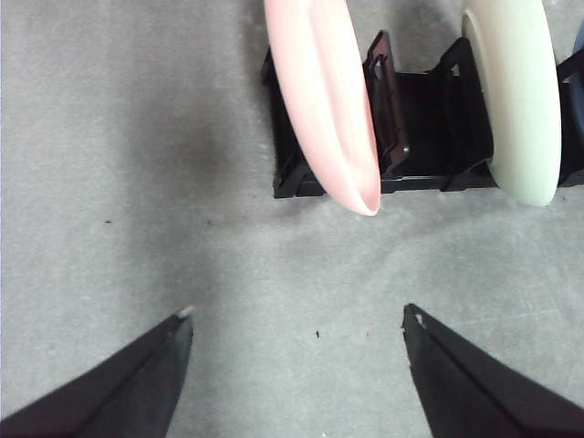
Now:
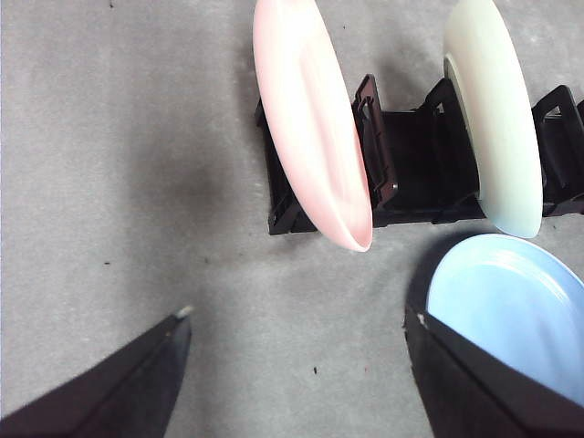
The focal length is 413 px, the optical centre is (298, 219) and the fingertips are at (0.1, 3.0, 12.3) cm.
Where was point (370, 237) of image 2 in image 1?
[378, 202]
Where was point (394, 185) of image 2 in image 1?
[405, 148]
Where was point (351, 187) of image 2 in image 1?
[360, 150]
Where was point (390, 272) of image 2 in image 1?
[395, 239]
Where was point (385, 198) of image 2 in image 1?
[395, 162]
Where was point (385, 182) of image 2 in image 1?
[395, 145]
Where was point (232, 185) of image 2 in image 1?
[236, 146]
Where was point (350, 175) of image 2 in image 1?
[359, 138]
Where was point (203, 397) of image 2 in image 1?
[205, 357]
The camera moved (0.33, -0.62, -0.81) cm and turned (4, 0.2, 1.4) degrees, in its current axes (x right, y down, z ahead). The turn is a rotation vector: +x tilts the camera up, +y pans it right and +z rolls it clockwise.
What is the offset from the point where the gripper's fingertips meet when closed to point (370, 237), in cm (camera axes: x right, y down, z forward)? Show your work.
In image 1: (378, 202)
Lens distortion: small
With the camera's turn undone = (378, 202) rotated by (-4, -0.2, -1.4) degrees = (376, 229)
Disparity in y = 229 - 237 = -8 px, too small to triangulate
Depth ≈ 29.5 cm
Right of the camera = (x - centre x) × depth / focal length = (370 - 298) × 29.5 / 413 = 5.1 cm
Down from the camera = (y - centre y) × depth / focal length = (237 - 219) × 29.5 / 413 = 1.3 cm
From the fingertips = (right, down, depth) - fingertips = (5.1, 1.3, 29.5) - (0.1, 3.0, 12.3) = (5.0, -1.7, 17.2) cm
Is that point where the fingertips would close? no
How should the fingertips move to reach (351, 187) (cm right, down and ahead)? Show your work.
In image 1: (360, 150)
Lens distortion: small
With the camera's turn undone = (360, 150) rotated by (-4, -0.2, -1.4) degrees = (357, 178)
Disparity in y = 178 - 187 = -9 px, too small to triangulate
Depth ≈ 31.7 cm
Right of the camera = (x - centre x) × depth / focal length = (351 - 298) × 31.7 / 413 = 4.1 cm
Down from the camera = (y - centre y) × depth / focal length = (187 - 219) × 31.7 / 413 = -2.5 cm
From the fingertips = (right, down, depth) - fingertips = (4.1, -2.5, 31.7) - (0.1, 3.0, 12.3) = (4.0, -5.5, 19.4) cm
Is that point where the fingertips would close? no
